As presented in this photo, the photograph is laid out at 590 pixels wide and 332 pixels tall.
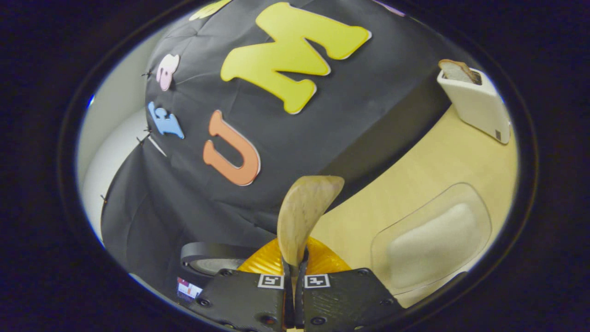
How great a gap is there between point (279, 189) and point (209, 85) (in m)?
0.598

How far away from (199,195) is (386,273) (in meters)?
1.114

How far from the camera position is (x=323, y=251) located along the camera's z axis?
102 millimetres

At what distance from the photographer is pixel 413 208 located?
0.977 ft

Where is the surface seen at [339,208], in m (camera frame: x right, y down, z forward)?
(0.192, 0.132, 0.593)

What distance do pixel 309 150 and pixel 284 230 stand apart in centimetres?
44.7

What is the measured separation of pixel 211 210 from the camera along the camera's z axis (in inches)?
35.19

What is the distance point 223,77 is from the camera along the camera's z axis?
35.8 cm

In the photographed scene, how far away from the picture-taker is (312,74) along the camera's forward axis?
31.2 centimetres

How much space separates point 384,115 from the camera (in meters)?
0.341

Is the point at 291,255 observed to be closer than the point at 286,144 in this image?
Yes

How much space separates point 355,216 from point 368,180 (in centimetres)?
17.4

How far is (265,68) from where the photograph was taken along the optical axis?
31.7 centimetres

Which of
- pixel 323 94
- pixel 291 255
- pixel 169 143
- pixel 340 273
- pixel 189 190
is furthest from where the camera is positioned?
pixel 189 190

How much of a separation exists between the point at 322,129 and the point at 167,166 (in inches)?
44.28

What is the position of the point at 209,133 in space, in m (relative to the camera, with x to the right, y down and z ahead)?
(-0.363, -0.234, 0.571)

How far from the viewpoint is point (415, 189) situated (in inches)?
12.55

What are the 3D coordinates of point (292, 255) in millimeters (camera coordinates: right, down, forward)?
(0, 56, 89)

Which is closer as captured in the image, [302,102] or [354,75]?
[354,75]

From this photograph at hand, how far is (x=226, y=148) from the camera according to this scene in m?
0.608

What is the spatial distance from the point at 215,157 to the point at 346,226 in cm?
67.9

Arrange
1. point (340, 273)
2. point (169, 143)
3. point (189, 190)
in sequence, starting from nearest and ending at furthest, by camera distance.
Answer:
point (340, 273) < point (169, 143) < point (189, 190)

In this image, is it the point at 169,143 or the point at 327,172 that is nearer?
the point at 327,172
